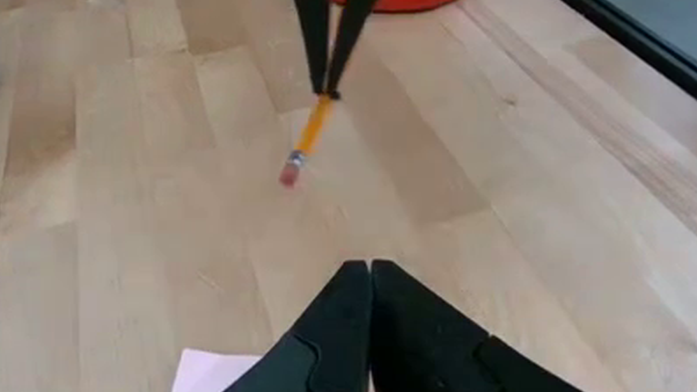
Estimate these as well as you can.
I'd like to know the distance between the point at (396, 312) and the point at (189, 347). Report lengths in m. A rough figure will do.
0.21 m or so.
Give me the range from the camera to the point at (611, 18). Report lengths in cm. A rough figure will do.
Somewhere near 49 cm.
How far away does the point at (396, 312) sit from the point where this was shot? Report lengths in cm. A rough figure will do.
Looks like 8 cm.
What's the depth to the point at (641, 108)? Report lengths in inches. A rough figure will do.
The camera is 16 in from the point at (641, 108).
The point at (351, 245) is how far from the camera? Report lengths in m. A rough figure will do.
The point at (351, 245) sits about 0.32 m away.
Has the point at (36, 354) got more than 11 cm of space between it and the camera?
yes
